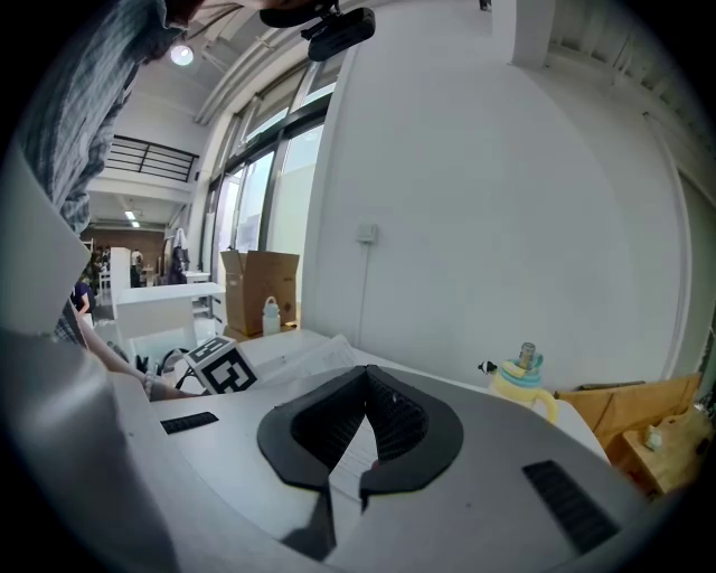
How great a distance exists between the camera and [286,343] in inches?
27.58

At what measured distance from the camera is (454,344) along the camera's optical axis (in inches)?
24.01

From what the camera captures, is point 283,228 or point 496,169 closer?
point 496,169

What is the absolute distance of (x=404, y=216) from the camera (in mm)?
685

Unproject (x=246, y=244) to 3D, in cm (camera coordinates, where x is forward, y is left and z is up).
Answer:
(183.3, 141.9, 48.5)

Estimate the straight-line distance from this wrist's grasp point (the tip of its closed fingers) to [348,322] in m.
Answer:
0.74

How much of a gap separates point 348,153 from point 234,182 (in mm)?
2690

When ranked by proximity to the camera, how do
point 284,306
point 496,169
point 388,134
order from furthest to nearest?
point 284,306
point 388,134
point 496,169

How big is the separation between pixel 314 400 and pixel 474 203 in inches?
30.16

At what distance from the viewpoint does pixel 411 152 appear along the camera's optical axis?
2.120 feet

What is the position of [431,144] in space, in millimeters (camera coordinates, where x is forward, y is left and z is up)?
(602, -313, 623)

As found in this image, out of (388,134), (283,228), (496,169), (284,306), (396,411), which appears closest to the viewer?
(396,411)

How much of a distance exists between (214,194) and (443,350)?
15.541 feet

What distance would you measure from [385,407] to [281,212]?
1.88m

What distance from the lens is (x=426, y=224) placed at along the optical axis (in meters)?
0.65

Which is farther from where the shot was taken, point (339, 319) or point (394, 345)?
point (339, 319)

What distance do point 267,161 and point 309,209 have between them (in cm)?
160.2

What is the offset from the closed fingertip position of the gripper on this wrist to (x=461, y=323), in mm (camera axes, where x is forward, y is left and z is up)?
(492, -398, -105)

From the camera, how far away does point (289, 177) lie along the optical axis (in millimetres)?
1505

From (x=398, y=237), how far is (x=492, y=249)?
377 millimetres

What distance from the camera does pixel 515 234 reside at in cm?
49.3

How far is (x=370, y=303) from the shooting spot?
773 mm

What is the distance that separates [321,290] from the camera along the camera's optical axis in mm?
900

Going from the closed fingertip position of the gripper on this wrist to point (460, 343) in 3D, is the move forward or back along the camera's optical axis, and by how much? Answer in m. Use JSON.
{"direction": "forward", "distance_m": 0.493}

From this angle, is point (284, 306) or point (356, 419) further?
point (284, 306)

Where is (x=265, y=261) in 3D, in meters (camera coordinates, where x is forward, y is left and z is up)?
(0.820, 0.505, 0.118)

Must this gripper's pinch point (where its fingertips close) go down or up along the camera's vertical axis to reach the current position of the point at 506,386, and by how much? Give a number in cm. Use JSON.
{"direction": "down", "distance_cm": 17.0}
